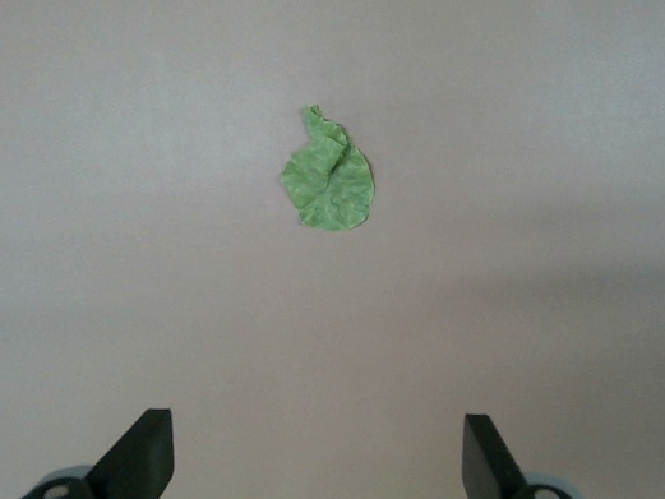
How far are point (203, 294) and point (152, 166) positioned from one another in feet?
0.562

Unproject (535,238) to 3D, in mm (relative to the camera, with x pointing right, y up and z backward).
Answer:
(247, 14, -591)

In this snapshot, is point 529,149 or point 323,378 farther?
point 323,378

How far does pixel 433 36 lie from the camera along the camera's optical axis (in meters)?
0.564

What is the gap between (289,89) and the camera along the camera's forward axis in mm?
589

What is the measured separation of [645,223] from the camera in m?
0.577

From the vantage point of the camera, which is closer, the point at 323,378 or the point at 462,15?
the point at 462,15

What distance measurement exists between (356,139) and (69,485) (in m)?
0.524

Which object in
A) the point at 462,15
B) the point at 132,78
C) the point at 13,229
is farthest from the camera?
the point at 13,229

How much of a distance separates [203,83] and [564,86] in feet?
1.390

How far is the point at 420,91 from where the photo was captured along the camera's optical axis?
575 millimetres

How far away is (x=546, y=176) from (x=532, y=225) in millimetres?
60

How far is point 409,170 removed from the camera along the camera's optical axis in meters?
0.592

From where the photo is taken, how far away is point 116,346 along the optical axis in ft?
2.181

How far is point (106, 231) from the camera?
63.9cm

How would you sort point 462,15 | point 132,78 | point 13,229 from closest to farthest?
point 462,15 < point 132,78 < point 13,229

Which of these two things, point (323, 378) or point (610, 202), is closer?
point (610, 202)

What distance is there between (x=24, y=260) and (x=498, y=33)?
65.4 cm

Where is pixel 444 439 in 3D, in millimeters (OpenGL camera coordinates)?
(149, -251, -646)

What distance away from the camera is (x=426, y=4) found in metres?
0.559

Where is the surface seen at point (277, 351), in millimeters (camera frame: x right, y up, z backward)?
(-71, -133, -646)

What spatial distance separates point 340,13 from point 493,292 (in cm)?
38.0

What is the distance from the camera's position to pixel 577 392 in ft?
2.030
